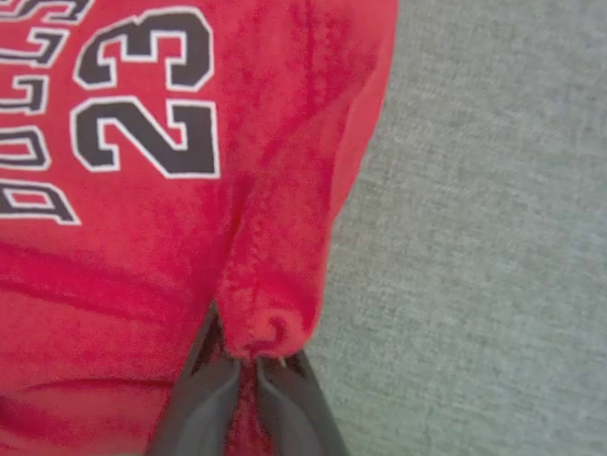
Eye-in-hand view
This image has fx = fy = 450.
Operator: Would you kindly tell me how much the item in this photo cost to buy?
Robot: I'm sorry, but the photo doesn't show what it cost, so I can't tell.
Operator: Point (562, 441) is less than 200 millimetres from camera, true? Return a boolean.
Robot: True
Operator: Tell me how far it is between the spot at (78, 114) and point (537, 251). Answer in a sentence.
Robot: The 3D distance between the spot at (78, 114) and point (537, 251) comes to 114 millimetres.
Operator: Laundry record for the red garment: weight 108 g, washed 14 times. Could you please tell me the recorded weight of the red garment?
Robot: The recorded weight of the red garment is 108 g.
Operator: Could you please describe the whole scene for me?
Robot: A red garment with dark, white-outlined lettering and the number 23 lies on a plain grey textured surface. At the bottom of the view, the dark fingers of a gripper are pinching a fold of the red fabric. The right side of the view is mostly bare grey surface.
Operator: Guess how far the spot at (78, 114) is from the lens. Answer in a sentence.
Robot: The z-distance from the camera to the spot at (78, 114) is 104 millimetres.
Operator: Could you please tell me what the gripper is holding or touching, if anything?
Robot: The gripper is pinching a fold of red fabric between its dark fingers.
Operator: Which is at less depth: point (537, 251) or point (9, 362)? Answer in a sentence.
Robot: Out of point (537, 251) and point (9, 362), closest to the camera is point (9, 362).
